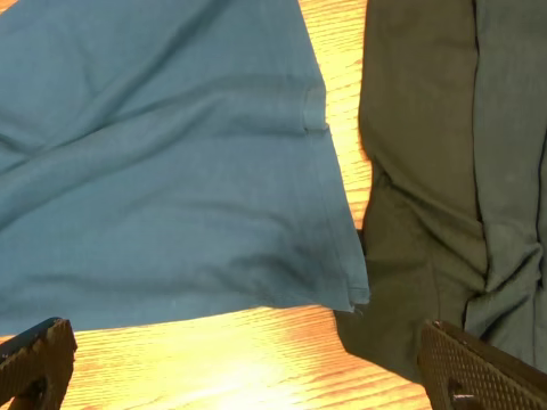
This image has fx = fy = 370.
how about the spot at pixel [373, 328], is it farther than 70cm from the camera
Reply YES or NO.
NO
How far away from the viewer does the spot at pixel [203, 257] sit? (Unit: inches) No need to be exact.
14in
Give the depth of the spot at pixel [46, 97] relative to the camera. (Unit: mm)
353mm
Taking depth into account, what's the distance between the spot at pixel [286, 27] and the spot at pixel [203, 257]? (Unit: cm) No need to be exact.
23cm
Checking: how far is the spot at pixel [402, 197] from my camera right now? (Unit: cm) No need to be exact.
34cm
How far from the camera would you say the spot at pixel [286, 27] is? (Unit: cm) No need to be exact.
35cm
